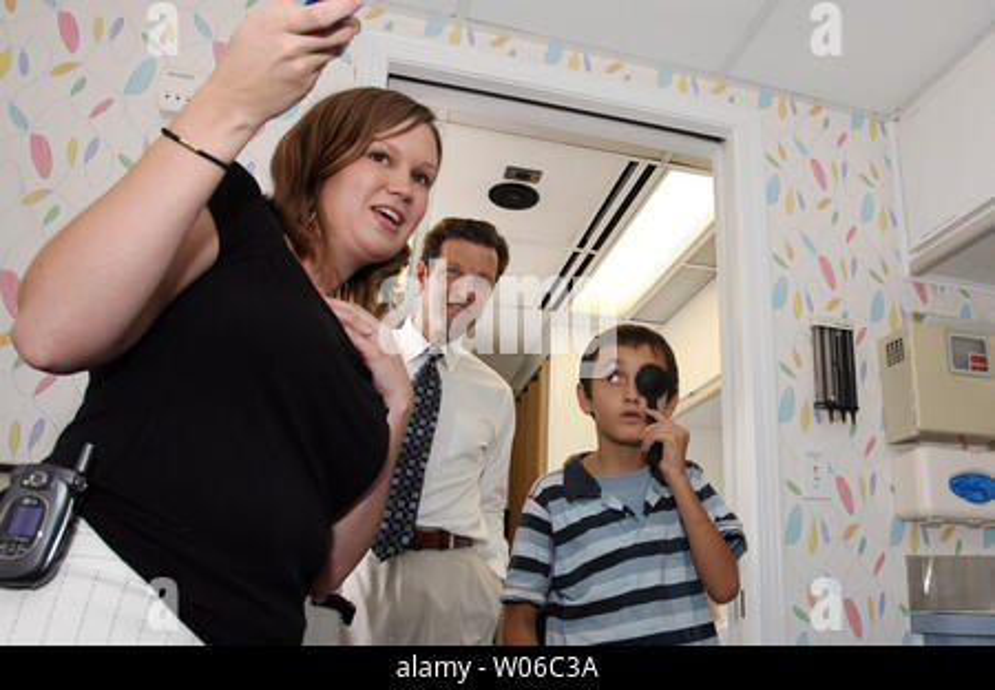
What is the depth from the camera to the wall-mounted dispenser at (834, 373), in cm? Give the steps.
Edge pixels: (831, 325), (835, 419)
Physical size across the line of sight ≈ 21.7 cm
Size in pixels = √((835 - 831)² + (419 - 325)²) = 94 px
Focal length ≈ 740 px
Distance = focal length × physical size / size in pixels = 740 × 21.7 / 94 = 170.8 cm
